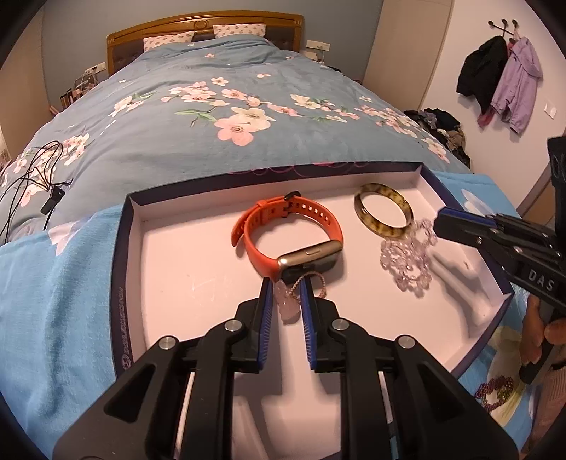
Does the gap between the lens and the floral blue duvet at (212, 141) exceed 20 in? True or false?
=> False.
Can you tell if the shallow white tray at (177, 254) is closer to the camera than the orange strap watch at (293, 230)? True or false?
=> True.
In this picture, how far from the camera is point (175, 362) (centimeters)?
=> Approximately 5.9 cm.
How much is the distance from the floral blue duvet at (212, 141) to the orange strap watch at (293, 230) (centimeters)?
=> Approximately 24.9 cm.
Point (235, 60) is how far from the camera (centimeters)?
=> Approximately 102.0 cm.
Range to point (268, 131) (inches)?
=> Approximately 14.7 in.
